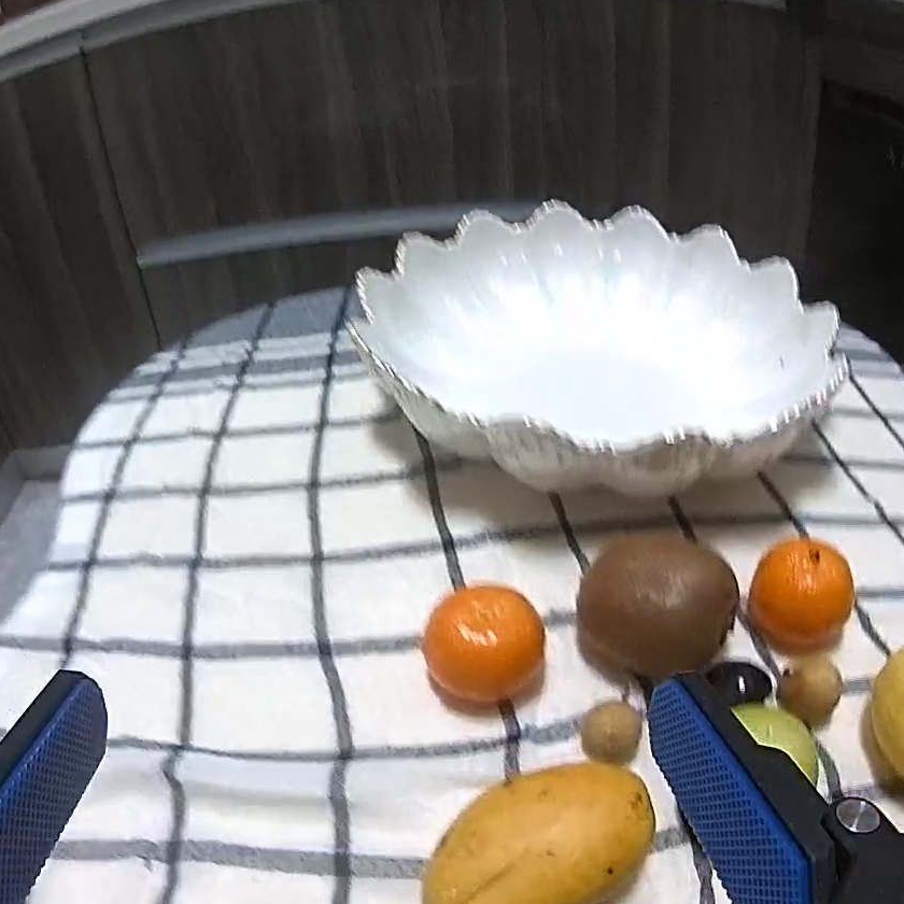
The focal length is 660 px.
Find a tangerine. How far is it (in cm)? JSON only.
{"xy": [483, 643], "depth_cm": 22.7}
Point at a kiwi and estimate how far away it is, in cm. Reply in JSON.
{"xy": [657, 604], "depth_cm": 21.6}
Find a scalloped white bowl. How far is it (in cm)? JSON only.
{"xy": [574, 351], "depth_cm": 41.9}
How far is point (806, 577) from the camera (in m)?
0.223
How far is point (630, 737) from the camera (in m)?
0.206
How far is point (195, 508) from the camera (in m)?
0.348
